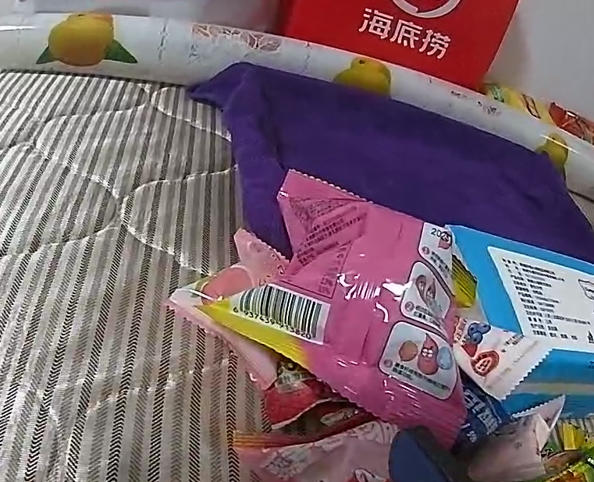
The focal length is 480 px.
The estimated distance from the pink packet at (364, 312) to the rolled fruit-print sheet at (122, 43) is 0.314 m.
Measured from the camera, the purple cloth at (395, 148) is 0.424 m away.
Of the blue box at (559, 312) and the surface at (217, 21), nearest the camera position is the blue box at (559, 312).
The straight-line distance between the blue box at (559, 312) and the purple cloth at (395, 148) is 0.234 m.
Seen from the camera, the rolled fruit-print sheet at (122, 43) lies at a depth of 0.354 m.
